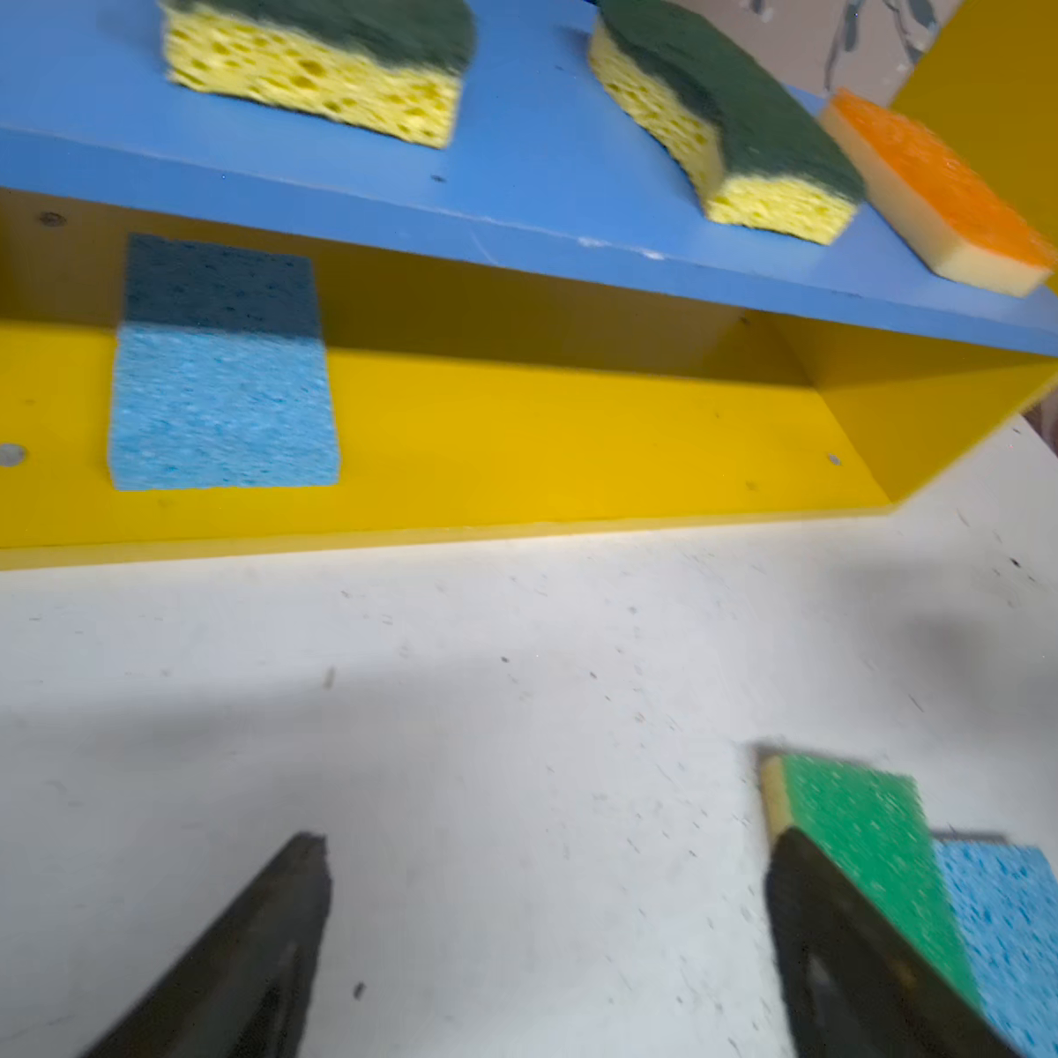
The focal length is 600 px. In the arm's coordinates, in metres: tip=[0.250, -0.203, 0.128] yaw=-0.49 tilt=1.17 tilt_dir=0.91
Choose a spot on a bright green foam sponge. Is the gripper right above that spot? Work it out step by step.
Bright green foam sponge: pixel (856, 809)
Where the gripper would land: (397, 942)
Error right in the image: about 0.176 m
Error up in the image: about 0.044 m
Image right, in the arm's axes = (cos(yaw), sin(yaw)) = (cos(-0.49), sin(-0.49)) = (0.882, -0.471)
Image up, in the arm's axes = (-sin(yaw), cos(yaw)) = (0.471, 0.882)
Move = error right * image right + error up * image up = 0.176 * (0.882, -0.471) + 0.044 * (0.471, 0.882) = (0.176, -0.044) m
Goal = tip + move = (0.250, -0.203) + (0.176, -0.044) = (0.426, -0.247) m
Distance to move = sqrt(0.176^2 + (-0.044)^2) = 0.181 m
Lined up (within 0.02 m)? 0.181 >= 0.02, so no
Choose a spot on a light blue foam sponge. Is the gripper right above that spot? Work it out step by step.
Light blue foam sponge: pixel (221, 376)
Where the gripper would land: (397, 942)
Error right in the image: about -0.099 m
Error up in the image: about 0.171 m
Image right, in the arm's axes = (cos(yaw), sin(yaw)) = (cos(-0.49), sin(-0.49)) = (0.882, -0.471)
Image up, in the arm's axes = (-sin(yaw), cos(yaw)) = (0.471, 0.882)
Move = error right * image right + error up * image up = -0.099 * (0.882, -0.471) + 0.171 * (0.471, 0.882) = (-0.007, 0.197) m
Goal = tip + move = (0.250, -0.203) + (-0.007, 0.197) = (0.243, -0.006) m
Distance to move = sqrt((-0.007)^2 + 0.197^2) = 0.197 m
Lined up (within 0.02 m)? 0.197 >= 0.02, so no
